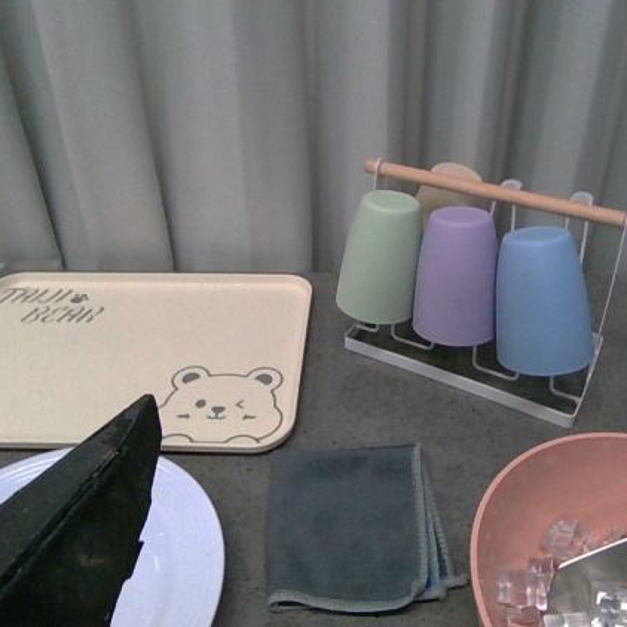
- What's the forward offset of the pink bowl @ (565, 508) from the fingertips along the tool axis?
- about 0.18 metres
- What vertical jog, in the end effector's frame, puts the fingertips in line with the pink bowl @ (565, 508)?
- down by 0.25 metres
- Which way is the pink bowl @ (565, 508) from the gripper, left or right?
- right
